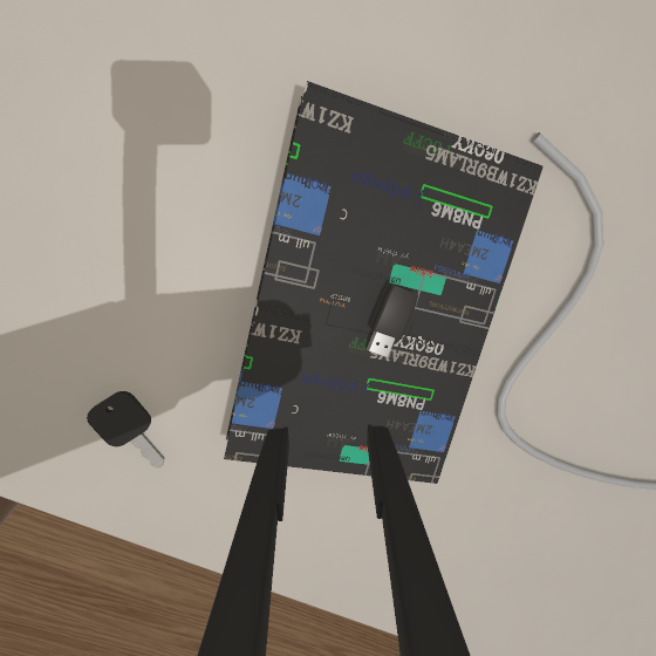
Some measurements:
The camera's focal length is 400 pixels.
Estimate the distance between the camera and the key seen at (124, 424). Reply in plain English. Estimated at 228 mm.
Find the distance between the spot at (519, 407) and the book seen at (337, 270). Reply in plain English. Around 175 mm.
Distance of the plug seen at (390, 319) from the lens? Reply in plain English. Looks like 215 mm.
